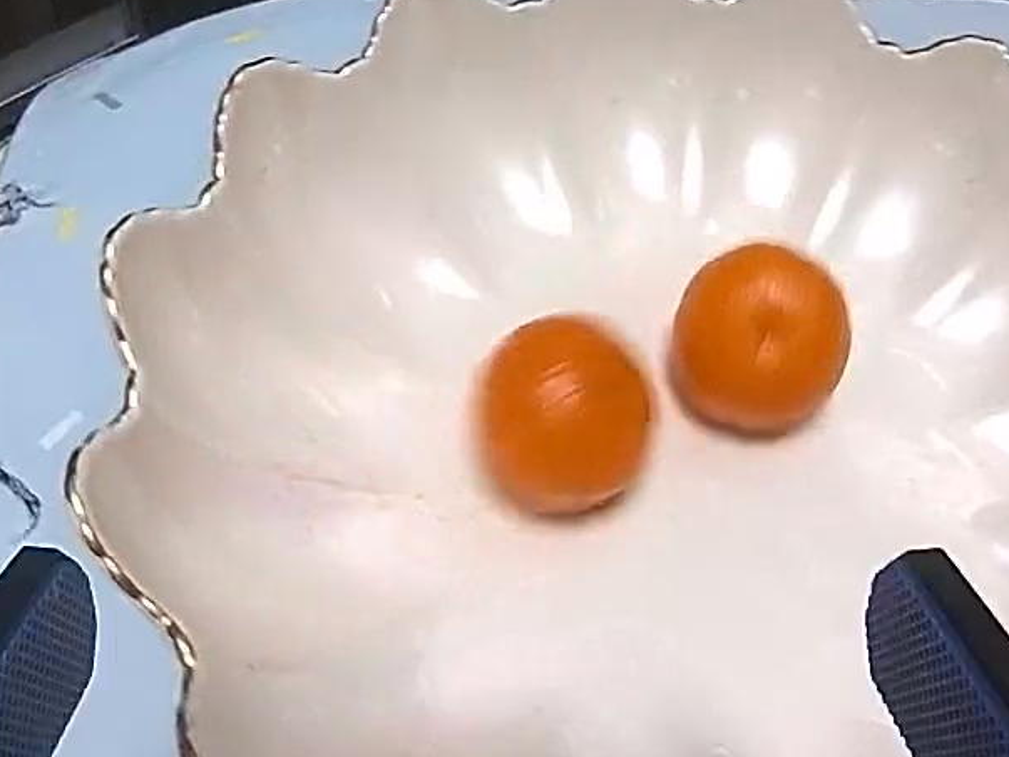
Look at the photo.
The width of the orange at pixel column 757, row 340 is 4.6cm.
In this image, the depth of the white scalloped bowl is roughly 21.0cm.
